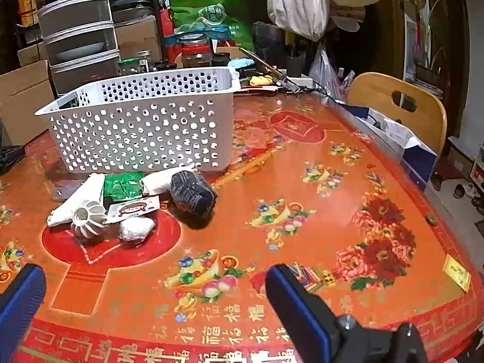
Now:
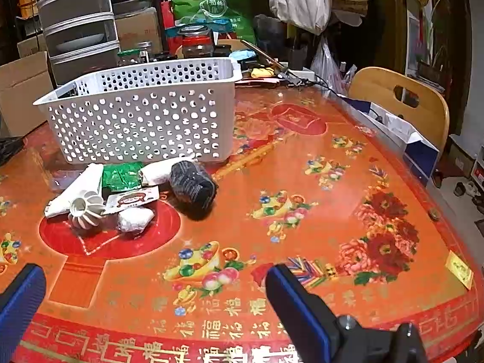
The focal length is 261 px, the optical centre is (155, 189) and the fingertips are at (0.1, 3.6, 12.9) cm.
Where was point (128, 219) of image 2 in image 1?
[130, 229]
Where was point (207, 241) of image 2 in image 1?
[207, 250]
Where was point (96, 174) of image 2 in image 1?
[98, 184]
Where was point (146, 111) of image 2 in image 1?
[146, 122]
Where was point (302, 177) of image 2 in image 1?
[300, 185]
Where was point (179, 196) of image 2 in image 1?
[180, 205]
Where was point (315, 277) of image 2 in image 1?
[312, 284]
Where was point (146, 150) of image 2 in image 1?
[146, 160]
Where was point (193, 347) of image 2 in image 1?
[193, 352]
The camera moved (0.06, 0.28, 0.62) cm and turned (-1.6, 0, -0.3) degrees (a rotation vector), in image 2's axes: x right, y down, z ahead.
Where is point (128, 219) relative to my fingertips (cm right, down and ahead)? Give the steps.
In image 1: (130, 229)
Lens distortion: small
Corrected for the turn = (130, 229) rotated by (1.6, 0, 0.3) degrees = (130, 221)
Shift in x = 130 - 128 = 2 px, too small to triangulate
Depth ~ 26.1 cm
Right of the camera = (x - centre x) * depth / focal length = (128 - 155) * 26.1 / 261 = -2.7 cm
Down from the camera = (y - centre y) * depth / focal length = (219 - 189) * 26.1 / 261 = 3.0 cm
Offset = (right, down, depth) - fingertips = (-2.7, 3.0, 26.1) - (0.1, 3.6, 12.9) = (-2.8, -0.6, 13.2) cm
Would closing now pinch that exact spot? no
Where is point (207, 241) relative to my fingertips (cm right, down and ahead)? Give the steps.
In image 1: (207, 250)
Lens distortion: small
Corrected for the turn = (207, 250) rotated by (1.6, 0, 0.3) degrees = (206, 243)
Shift in y = 243 - 241 = 2 px, too small to triangulate
Depth ~ 25.3 cm
Right of the camera ~ 5.1 cm
Down from the camera ~ 5.3 cm
Offset = (right, down, depth) - fingertips = (5.1, 5.3, 25.3) - (0.1, 3.6, 12.9) = (5.0, 1.7, 12.4) cm
Would closing now pinch that exact spot? no
